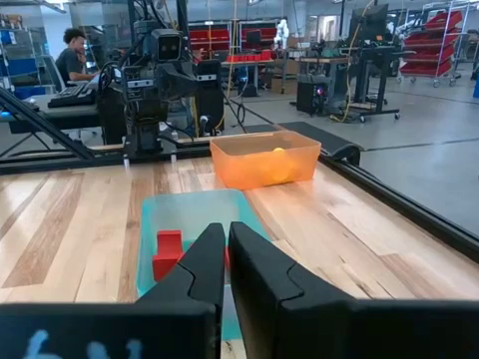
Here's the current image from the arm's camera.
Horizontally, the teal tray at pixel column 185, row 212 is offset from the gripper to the left.
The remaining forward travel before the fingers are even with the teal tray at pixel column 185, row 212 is 11.2 inches.
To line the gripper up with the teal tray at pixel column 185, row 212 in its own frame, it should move 1.0 inches to the left and 5.2 inches down.
